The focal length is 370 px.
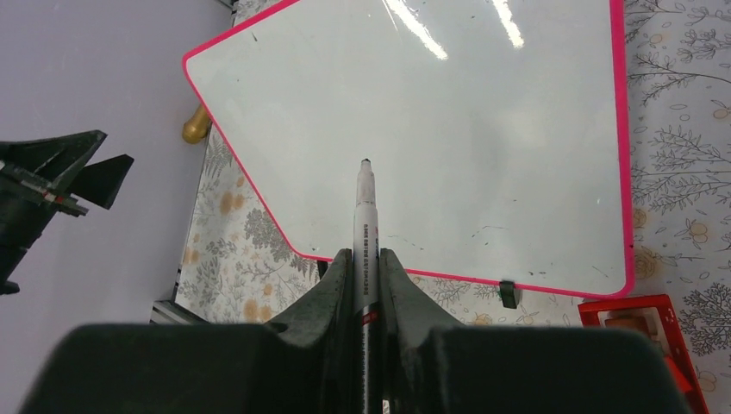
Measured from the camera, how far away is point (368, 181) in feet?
0.533

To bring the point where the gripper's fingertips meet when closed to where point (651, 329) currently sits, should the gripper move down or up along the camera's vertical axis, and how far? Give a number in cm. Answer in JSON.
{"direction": "down", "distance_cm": 7.6}

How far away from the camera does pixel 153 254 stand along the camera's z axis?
2.722 ft

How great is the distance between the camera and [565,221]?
0.282 meters

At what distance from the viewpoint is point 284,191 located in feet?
1.529

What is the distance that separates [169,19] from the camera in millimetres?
794

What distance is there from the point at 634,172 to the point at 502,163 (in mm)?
151

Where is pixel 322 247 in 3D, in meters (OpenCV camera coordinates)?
(-0.062, 0.049, 0.502)

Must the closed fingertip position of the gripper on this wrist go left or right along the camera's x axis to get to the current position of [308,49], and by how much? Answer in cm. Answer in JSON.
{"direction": "left", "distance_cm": 5.0}

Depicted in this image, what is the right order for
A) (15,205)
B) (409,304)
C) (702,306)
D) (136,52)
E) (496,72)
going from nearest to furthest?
(409,304), (496,72), (702,306), (15,205), (136,52)

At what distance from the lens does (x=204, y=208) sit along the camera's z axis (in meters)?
0.767

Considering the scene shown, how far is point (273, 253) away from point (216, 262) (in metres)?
0.167

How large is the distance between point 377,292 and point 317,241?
1.342 ft

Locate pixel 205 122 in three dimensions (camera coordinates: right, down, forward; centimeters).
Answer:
(-35.4, -19.2, 80.4)

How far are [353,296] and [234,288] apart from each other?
62.8 cm

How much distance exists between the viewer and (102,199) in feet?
1.633

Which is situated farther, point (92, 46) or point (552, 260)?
point (92, 46)

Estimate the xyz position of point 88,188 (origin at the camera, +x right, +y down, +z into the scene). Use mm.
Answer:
(-377, -31, 495)

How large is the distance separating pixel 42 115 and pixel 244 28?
563mm

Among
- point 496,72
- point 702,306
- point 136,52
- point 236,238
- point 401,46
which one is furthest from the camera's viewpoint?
point 136,52

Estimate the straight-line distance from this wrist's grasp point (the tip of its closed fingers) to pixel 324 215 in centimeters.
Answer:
30.8

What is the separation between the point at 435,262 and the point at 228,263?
44.1 centimetres

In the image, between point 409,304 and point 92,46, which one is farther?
point 92,46

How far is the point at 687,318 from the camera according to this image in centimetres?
29.8

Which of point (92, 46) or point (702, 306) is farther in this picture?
point (92, 46)

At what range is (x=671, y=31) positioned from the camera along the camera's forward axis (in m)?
0.333

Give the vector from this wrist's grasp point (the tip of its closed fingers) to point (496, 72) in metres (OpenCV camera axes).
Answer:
(0.084, -0.108, 0.092)
